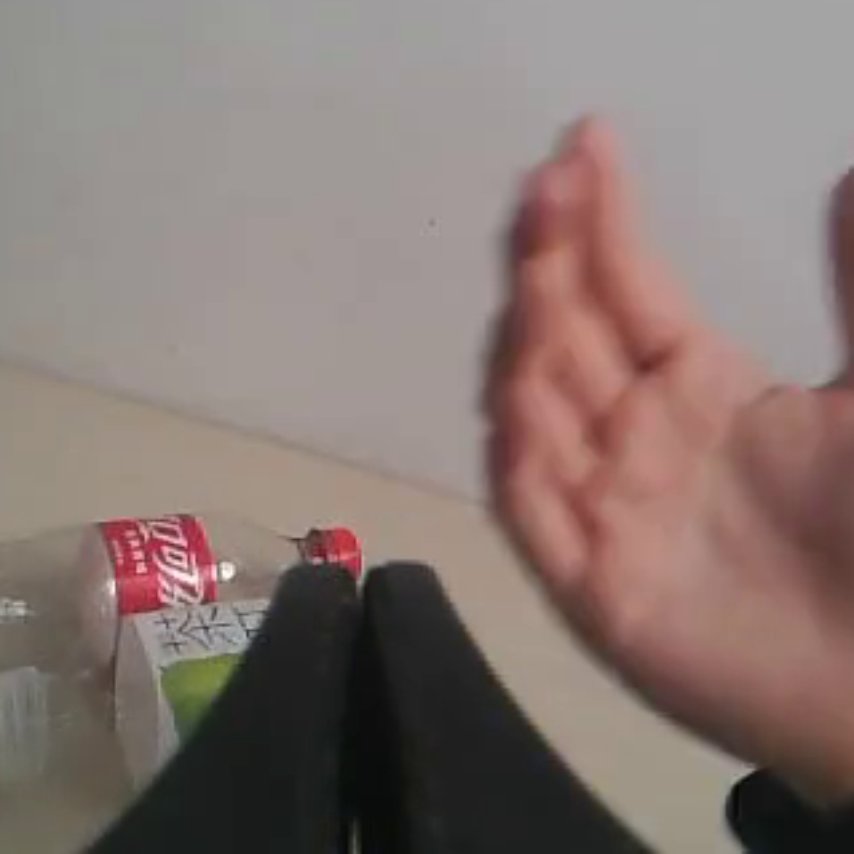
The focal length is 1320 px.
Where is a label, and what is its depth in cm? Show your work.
Position in the image: (161, 558)
Edges: (112, 570), (213, 553)
Size in the image = √((213 - 112)² + (570 - 553)²) = 102 px
Real size ≈ 4.5 cm
Depth = focal length × real size / size in the image = 1320 × 4.5 / 102 = 58.2 cm
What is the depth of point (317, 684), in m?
0.09
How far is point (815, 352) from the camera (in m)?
0.69
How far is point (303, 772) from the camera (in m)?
0.08
